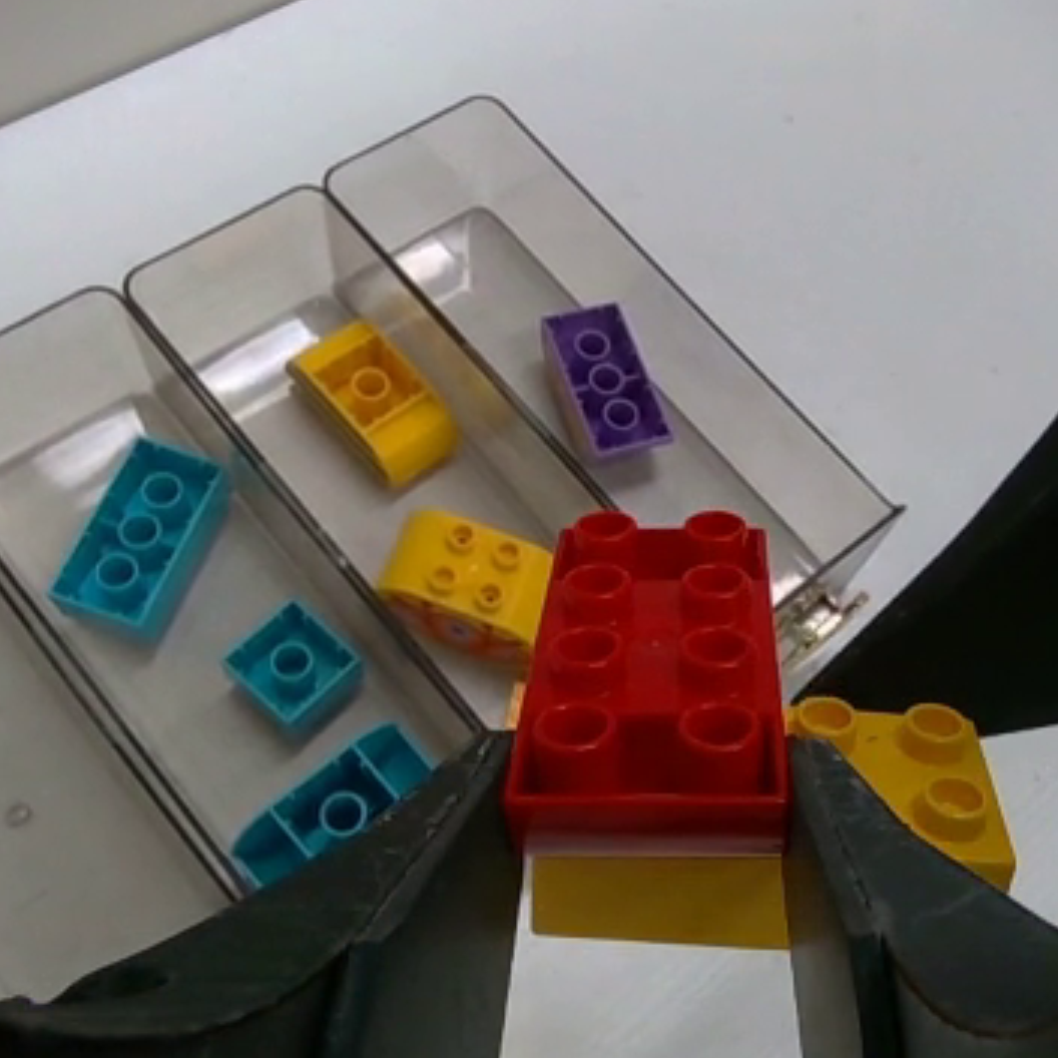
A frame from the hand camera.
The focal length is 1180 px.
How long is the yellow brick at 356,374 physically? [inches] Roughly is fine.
I make the yellow brick at 356,374 about 2 in.

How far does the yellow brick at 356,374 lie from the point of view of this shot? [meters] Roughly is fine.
Around 0.42 m.

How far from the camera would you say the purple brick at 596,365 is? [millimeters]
It's 448 mm away.

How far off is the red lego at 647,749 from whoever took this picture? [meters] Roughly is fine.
About 0.13 m.

